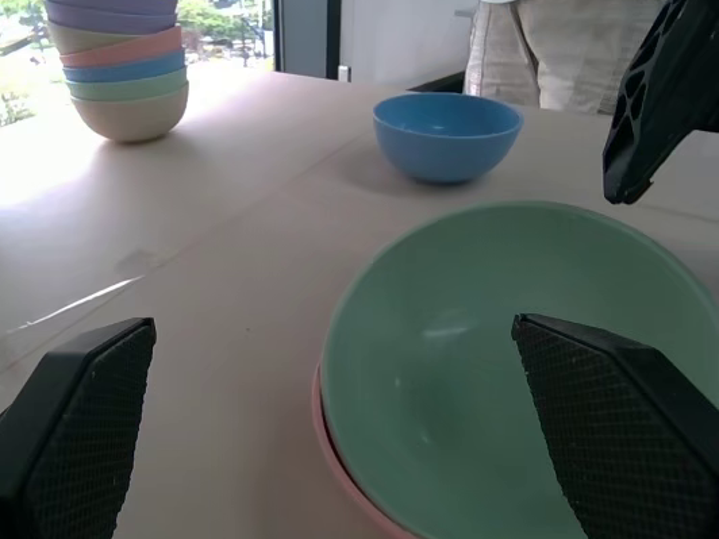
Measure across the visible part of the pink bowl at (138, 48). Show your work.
True size ≈ 11.3 cm
Edge pixels: (68, 67), (181, 37)
Size in pixels = √((181 − 68)² + (67 − 37)²) = 117 px
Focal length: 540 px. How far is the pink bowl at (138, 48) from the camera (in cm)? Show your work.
Distance from the camera = focal length × true size / size in pixels = 540 × 11.3 / 117 = 52.2 cm
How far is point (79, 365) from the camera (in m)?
0.073
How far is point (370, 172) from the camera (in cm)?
49.2
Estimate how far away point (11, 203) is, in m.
0.474
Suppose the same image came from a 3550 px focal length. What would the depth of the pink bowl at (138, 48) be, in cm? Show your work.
Distance from the camera = focal length × true size / size in pixels = 3550 × 11.3 / 117 = 342.9 cm
